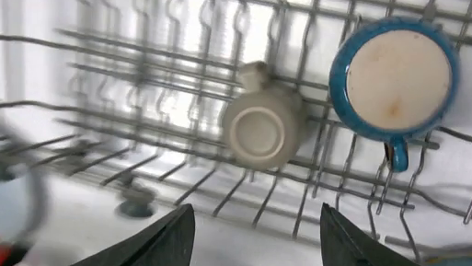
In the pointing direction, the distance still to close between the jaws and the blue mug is 11.0 centimetres.
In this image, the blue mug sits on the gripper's right.
